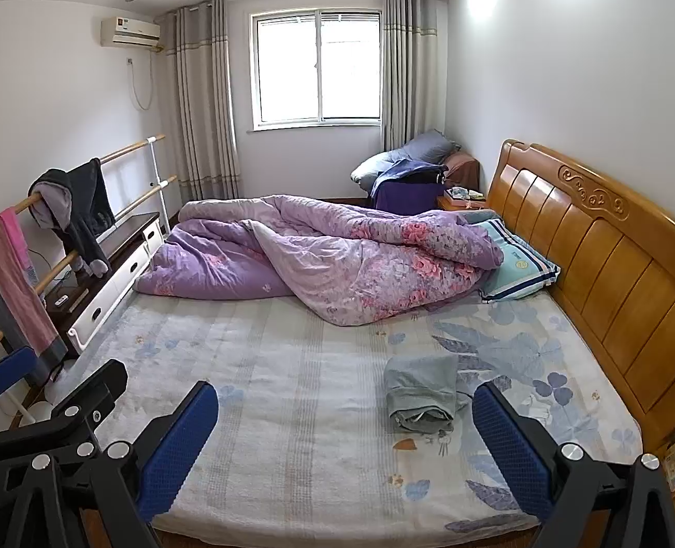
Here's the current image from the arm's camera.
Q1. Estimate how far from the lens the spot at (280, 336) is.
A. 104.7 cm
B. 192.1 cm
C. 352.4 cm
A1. A

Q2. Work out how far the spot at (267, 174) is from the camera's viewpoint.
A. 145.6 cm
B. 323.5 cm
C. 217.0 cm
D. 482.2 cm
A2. B

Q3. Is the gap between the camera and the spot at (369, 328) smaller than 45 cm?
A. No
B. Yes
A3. A

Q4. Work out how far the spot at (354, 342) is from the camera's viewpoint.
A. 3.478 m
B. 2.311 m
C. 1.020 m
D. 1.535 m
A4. C

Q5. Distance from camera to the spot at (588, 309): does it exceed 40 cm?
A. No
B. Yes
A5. B

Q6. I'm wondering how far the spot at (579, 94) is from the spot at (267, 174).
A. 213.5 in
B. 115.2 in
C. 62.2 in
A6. B

